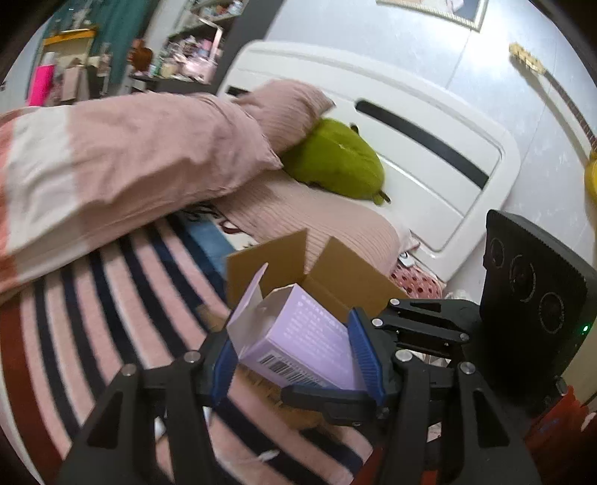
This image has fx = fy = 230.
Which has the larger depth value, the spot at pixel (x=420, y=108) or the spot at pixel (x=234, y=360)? spot at pixel (x=420, y=108)
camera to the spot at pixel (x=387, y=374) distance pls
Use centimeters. 7
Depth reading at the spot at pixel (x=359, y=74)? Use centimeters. 66
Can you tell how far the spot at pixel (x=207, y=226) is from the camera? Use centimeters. 50
